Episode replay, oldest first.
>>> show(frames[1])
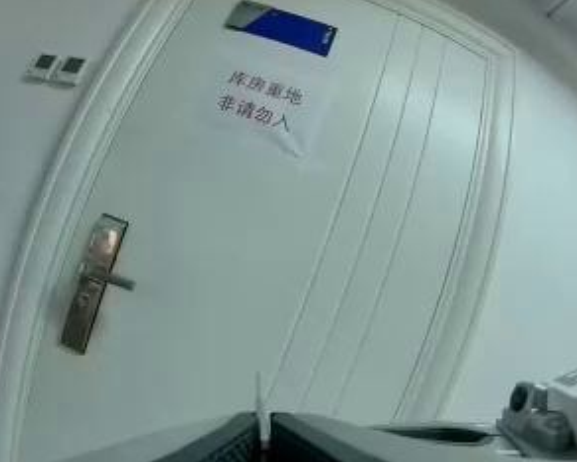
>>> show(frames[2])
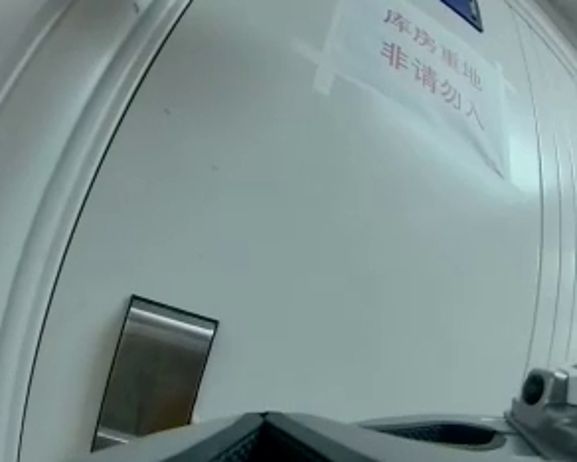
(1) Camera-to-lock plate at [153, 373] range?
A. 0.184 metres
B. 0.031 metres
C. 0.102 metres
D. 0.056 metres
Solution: A. 0.184 metres
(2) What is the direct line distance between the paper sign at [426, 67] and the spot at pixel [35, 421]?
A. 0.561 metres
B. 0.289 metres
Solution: A. 0.561 metres
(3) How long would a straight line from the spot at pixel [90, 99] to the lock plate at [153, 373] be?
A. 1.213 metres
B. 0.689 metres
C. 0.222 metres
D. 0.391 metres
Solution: C. 0.222 metres
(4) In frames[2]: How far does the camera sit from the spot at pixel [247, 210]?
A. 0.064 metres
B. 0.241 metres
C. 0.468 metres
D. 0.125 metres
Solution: B. 0.241 metres
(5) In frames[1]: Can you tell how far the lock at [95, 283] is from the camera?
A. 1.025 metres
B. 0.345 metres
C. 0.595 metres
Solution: C. 0.595 metres
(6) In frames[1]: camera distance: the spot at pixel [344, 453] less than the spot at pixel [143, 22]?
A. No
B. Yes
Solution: B. Yes
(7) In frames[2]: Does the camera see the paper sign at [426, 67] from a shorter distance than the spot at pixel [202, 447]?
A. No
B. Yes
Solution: A. No
